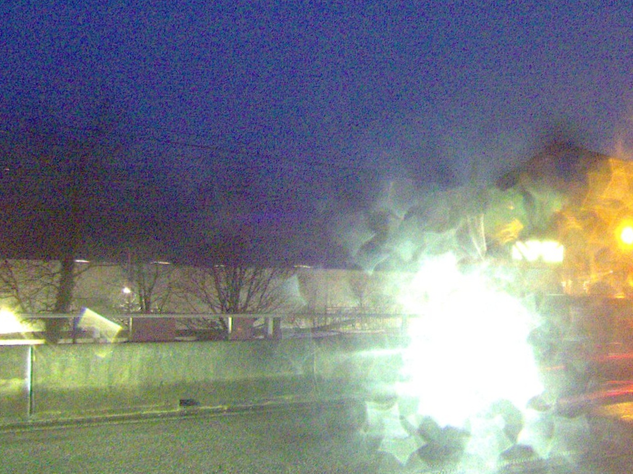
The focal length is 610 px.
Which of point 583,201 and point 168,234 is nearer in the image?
point 583,201

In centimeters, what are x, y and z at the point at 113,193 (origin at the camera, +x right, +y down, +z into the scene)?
(-999, -201, 3163)

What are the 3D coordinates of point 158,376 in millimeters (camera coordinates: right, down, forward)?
(-1955, 1687, 7690)

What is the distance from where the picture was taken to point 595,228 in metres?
35.6

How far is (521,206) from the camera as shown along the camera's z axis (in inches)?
992

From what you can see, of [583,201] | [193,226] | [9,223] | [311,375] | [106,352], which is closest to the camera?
[106,352]

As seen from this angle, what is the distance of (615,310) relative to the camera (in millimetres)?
7402

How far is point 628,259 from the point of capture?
117ft

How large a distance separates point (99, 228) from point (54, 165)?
4.44 meters

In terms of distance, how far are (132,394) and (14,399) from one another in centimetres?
123

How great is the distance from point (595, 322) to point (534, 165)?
18.8m

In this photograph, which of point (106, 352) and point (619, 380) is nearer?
point (619, 380)

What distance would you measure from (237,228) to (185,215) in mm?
3605

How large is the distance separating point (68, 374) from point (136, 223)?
855 inches

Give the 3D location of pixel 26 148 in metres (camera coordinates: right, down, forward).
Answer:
(-11.97, -3.46, 26.97)

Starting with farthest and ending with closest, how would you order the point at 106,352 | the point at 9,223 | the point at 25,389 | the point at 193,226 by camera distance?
the point at 193,226
the point at 9,223
the point at 106,352
the point at 25,389

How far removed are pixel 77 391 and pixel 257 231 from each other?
23.5m

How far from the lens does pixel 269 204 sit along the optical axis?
30865 mm

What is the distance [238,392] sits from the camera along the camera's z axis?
8.00 metres

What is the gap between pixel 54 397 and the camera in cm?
716

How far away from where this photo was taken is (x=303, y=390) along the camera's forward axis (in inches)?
331

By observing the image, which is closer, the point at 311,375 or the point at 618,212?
the point at 311,375

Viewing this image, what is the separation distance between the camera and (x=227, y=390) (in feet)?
26.1
